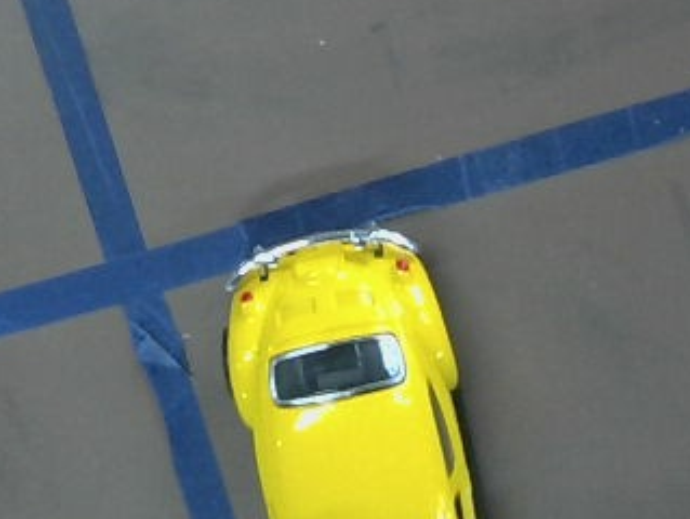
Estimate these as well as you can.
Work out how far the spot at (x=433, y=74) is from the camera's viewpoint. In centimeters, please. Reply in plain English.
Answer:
The spot at (x=433, y=74) lies at roughly 21.4 cm from the camera.
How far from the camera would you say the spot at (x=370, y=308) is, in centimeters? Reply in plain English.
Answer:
The distance between the lens and the spot at (x=370, y=308) is 20.3 cm.
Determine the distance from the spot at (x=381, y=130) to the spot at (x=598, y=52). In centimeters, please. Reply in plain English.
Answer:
The distance of the spot at (x=381, y=130) from the spot at (x=598, y=52) is about 4.9 cm.
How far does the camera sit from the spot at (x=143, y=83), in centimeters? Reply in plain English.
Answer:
From the viewpoint of this photo, the spot at (x=143, y=83) is 21.7 cm away.
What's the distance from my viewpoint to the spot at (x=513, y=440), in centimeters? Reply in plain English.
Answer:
In camera coordinates, the spot at (x=513, y=440) has a depth of 23.1 cm.
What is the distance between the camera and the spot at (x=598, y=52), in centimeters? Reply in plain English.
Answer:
In this image, the depth of the spot at (x=598, y=52) is roughly 21.2 cm.
